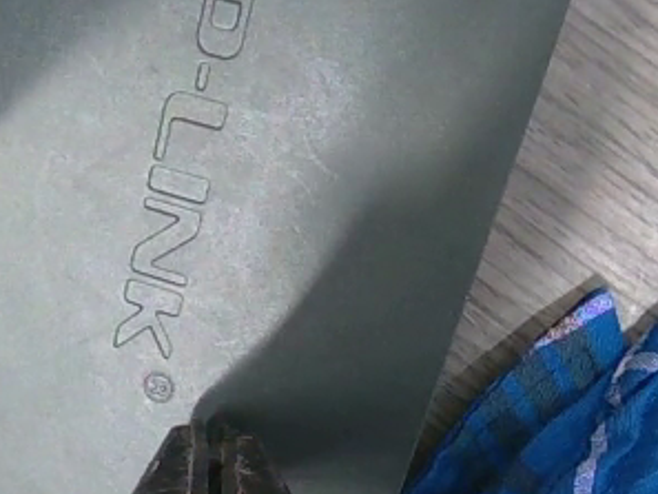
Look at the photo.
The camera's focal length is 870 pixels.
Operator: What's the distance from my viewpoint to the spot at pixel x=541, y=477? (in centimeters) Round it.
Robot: 15
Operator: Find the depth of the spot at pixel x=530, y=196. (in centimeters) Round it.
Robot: 16
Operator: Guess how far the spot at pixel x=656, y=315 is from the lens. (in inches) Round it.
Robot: 6
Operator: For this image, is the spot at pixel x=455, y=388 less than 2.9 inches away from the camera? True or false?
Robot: false
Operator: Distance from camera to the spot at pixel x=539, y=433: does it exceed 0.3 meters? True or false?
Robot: false
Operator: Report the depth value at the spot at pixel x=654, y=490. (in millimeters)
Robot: 150
